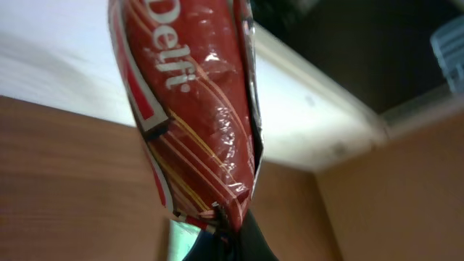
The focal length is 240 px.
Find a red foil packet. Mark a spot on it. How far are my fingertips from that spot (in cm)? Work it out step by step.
Where the fingertips would meet: at (231, 214), depth: about 9.5 cm
Red foil packet: at (196, 109), depth: about 7.0 cm
Forward = object depth - fingertip depth = 7.0 - 9.5 = -2.5 cm
Right of the fingertips: about -1.0 cm
Down from the fingertips: about -4.0 cm
Straight-line distance = sqrt(forward^2 + right^2 + down^2) = sqrt((-2.5)^2 + (-1.0)^2 + (-4.0)^2) = 4.8 cm
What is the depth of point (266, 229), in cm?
78.4
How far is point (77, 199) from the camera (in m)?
0.466
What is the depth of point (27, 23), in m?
0.365
